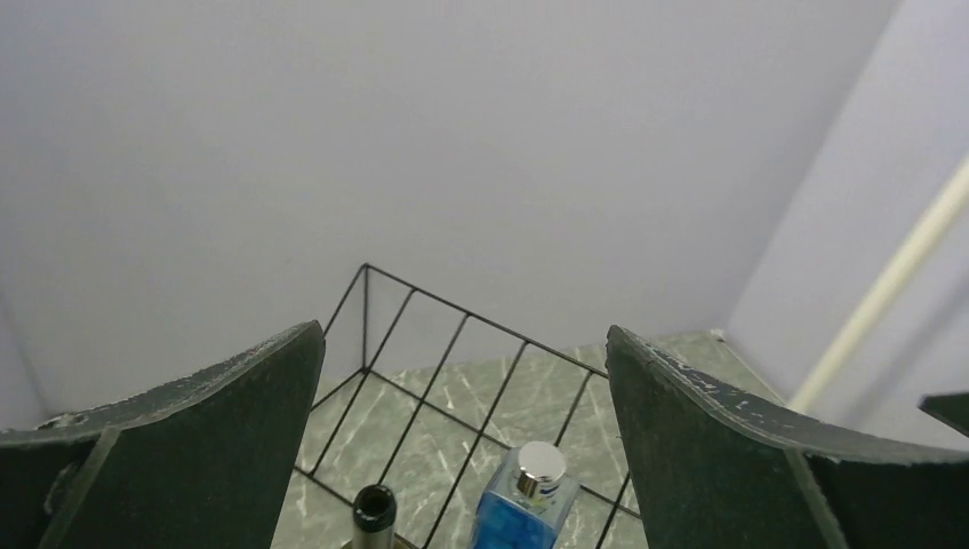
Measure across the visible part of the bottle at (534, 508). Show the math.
True span: about 6.1 cm
Edge pixels: (487, 486), (564, 522)
Span in the image = sqrt((564 - 487)^2 + (522 - 486)^2) = 85 px
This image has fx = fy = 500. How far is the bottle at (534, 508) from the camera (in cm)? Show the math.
Distance = focal length * true span / span in the image = 500 * 6.1 / 85 = 35.9 cm
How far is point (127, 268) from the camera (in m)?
0.59
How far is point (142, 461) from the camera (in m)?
0.07
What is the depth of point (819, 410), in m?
0.89
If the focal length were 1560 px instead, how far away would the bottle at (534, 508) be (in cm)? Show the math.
Distance = focal length * true span / span in the image = 1560 * 6.1 / 85 = 112.0 cm
